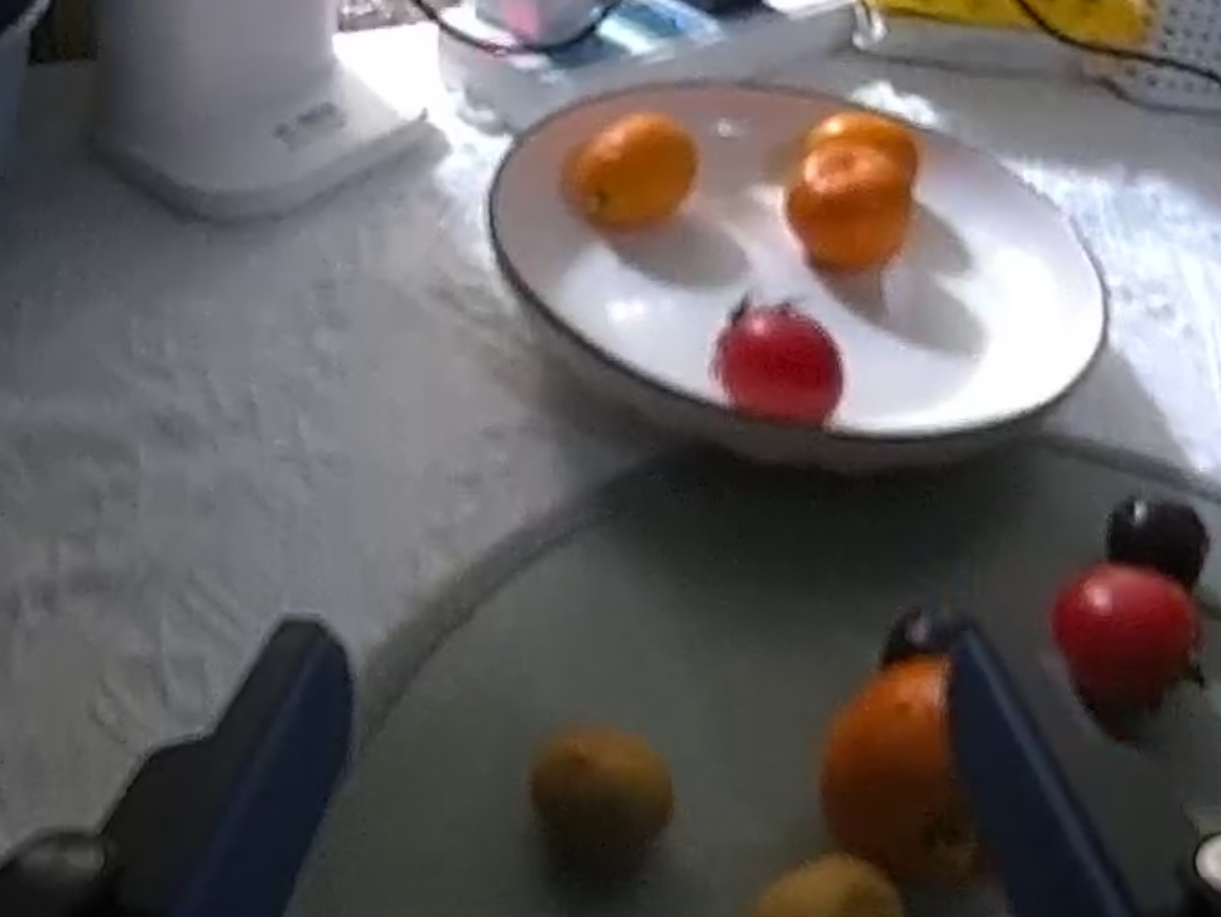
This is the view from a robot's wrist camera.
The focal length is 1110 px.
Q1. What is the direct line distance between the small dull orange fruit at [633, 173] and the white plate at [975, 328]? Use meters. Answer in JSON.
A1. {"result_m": 0.110}

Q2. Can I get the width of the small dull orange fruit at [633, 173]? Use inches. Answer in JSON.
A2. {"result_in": 1.6}

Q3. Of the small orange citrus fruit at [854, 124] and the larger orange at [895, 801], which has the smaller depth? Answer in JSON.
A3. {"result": "larger orange"}

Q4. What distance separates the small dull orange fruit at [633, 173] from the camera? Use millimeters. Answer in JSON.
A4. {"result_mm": 319}

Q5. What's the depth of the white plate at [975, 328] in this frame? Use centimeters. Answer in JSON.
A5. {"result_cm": 31.6}

